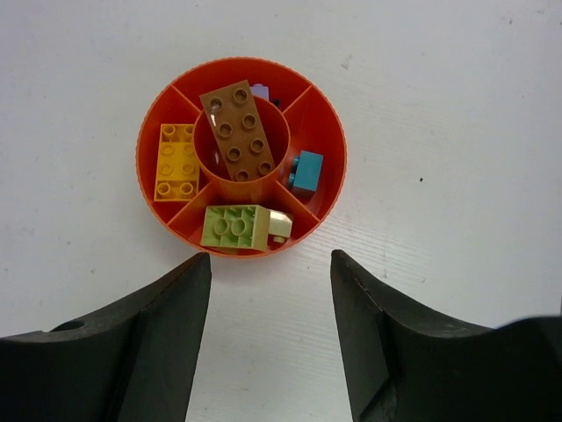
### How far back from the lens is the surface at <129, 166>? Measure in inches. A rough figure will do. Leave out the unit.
13

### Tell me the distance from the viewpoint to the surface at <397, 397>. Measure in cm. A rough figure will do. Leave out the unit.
7

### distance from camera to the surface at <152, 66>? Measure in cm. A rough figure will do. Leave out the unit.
35

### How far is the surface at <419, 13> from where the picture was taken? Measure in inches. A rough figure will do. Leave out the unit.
15

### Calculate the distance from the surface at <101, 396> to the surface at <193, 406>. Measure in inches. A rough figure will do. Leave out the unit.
11

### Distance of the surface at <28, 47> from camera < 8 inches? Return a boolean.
false

